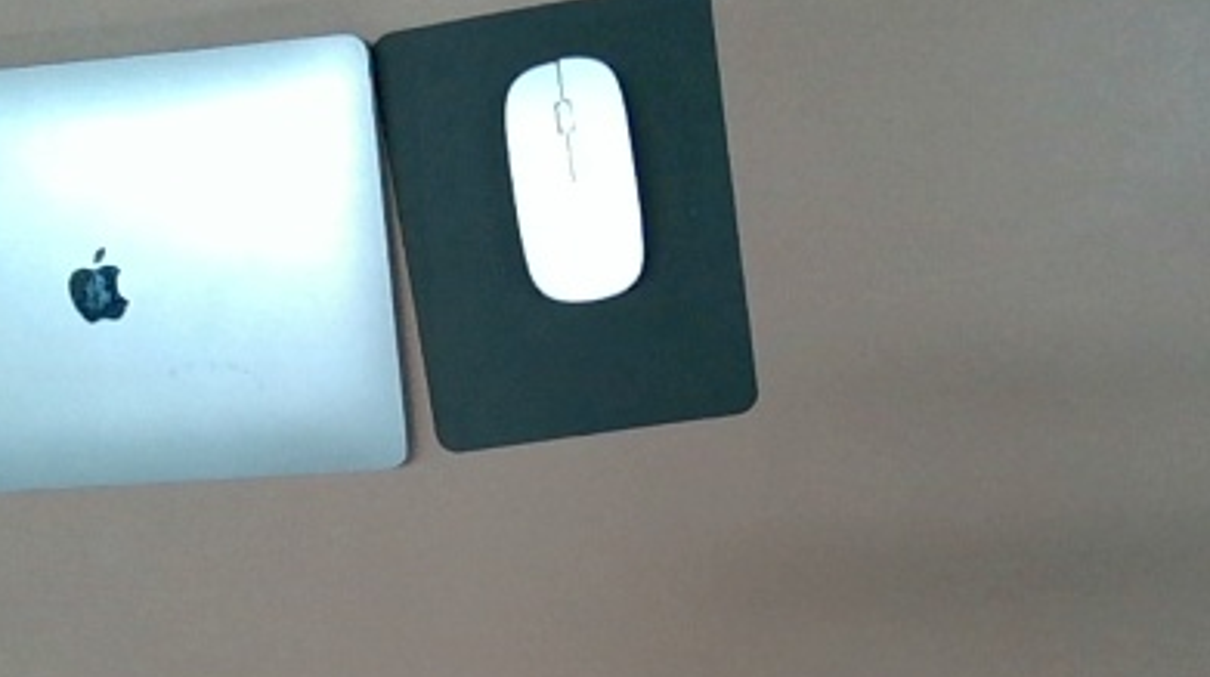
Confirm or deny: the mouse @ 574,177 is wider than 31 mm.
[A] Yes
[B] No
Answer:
[A]
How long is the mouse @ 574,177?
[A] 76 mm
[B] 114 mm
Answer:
[B]
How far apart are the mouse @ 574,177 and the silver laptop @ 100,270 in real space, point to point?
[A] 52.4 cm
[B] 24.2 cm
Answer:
[B]
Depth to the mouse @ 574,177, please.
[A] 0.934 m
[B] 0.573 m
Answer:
[B]
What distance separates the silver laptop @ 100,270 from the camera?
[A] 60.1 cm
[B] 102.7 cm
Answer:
[A]
